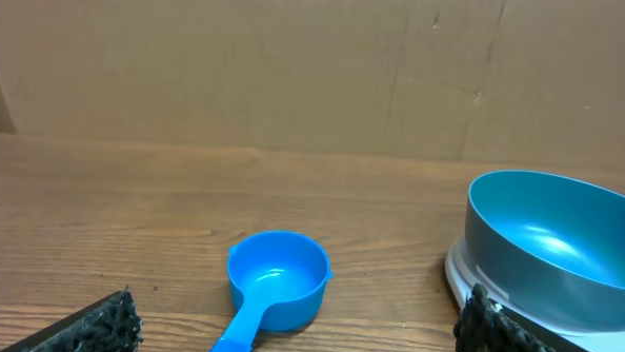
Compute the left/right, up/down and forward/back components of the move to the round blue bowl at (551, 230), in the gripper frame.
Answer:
Right 25.5 centimetres; down 12.0 centimetres; forward 22.7 centimetres
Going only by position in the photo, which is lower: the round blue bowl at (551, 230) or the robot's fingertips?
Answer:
The robot's fingertips
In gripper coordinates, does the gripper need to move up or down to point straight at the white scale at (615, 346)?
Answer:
Down
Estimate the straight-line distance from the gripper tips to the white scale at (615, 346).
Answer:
31.5 centimetres
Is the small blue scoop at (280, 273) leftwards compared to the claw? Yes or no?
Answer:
Yes
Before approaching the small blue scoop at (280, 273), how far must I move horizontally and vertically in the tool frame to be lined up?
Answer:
Left 2.5 centimetres; down 14.7 centimetres
